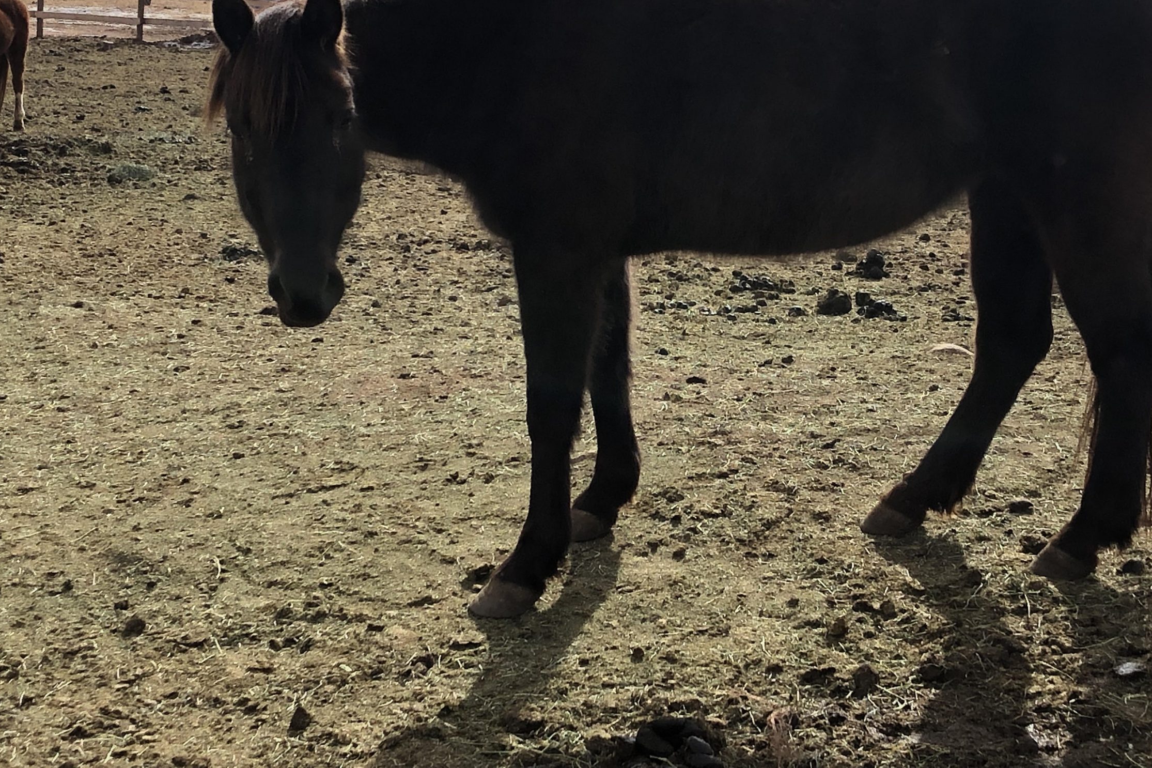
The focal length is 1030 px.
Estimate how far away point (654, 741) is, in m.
2.680
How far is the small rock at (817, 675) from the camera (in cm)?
304.1
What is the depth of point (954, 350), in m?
5.934
